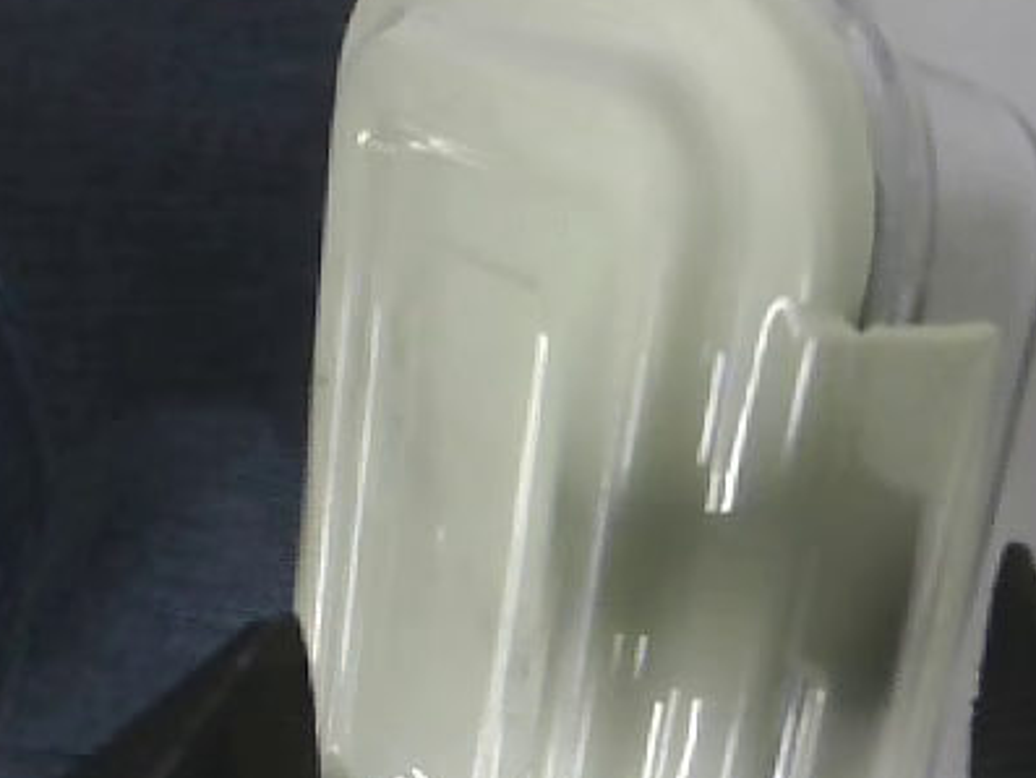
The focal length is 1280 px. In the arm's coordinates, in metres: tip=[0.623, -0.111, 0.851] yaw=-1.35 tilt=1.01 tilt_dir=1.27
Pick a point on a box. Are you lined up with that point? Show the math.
Box: at (632, 620)
Where the gripper would land if lowered straight down: (691, 676)
Offset right in the image ≈ -0.007 m
Offset up in the image ≈ 0.005 m
Image right, in the arm's axes = (cos(yaw), sin(yaw)) = (cos(-1.35), sin(-1.35)) = (0.219, -0.976)
Image up, in the arm's axes = (-sin(yaw), cos(yaw)) = (0.976, 0.219)
Move = offset right × image right + offset up × image up = -0.007 × (0.219, -0.976) + 0.005 × (0.976, 0.219) = (0.003, 0.008) m
Goal = tip + move = (0.623, -0.111) + (0.003, 0.008) = (0.626, -0.103) m
Length of the move = √(0.003² + 0.008²) = 0.009 m
Lined up (within 0.02 m)? 0.009 < 0.02, so yes
